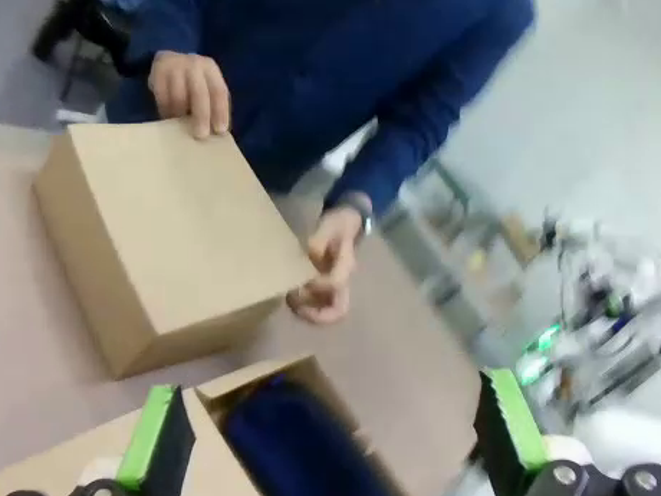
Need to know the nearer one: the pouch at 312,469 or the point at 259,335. The pouch at 312,469
